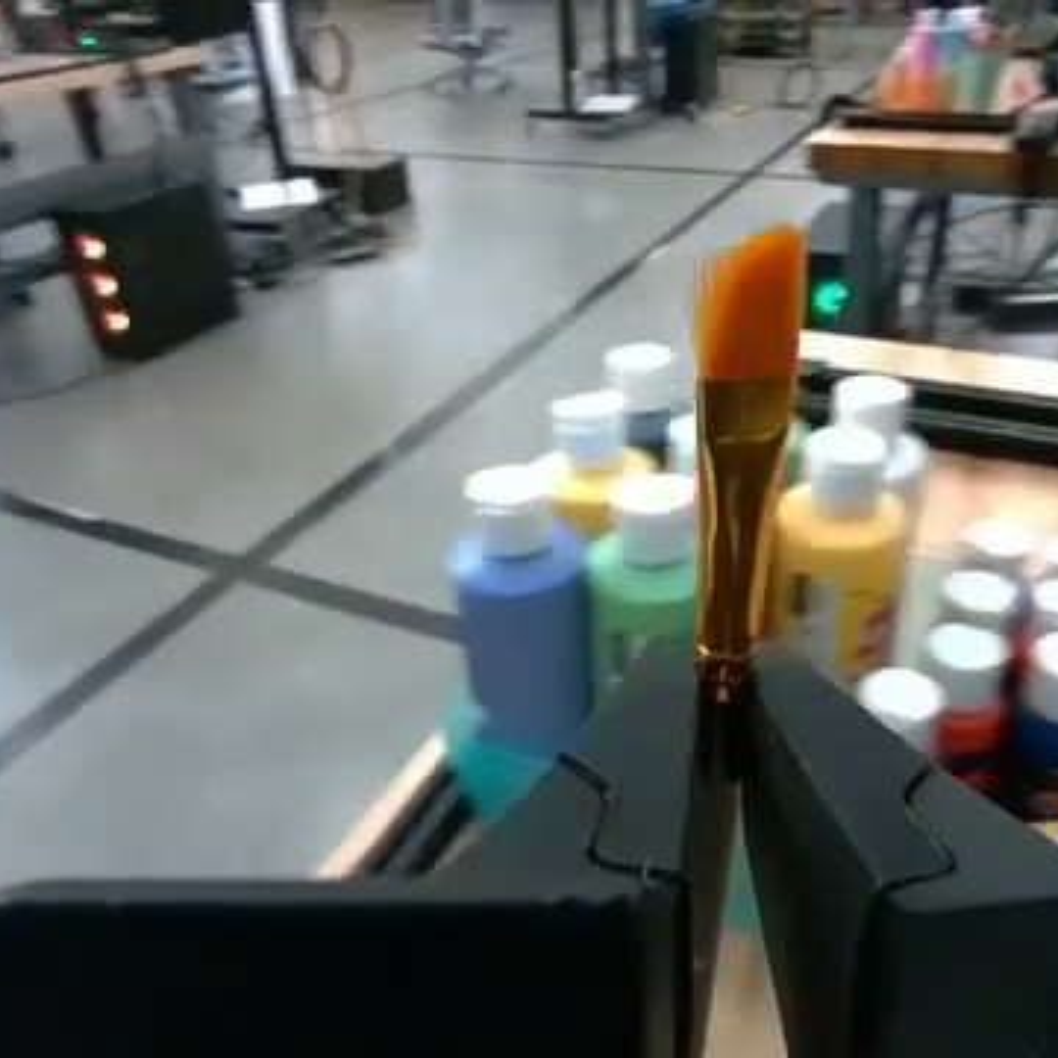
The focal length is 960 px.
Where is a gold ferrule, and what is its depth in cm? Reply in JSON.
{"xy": [745, 409], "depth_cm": 9.3}
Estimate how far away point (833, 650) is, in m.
0.360
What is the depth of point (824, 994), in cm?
7.0
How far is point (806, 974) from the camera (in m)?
0.074
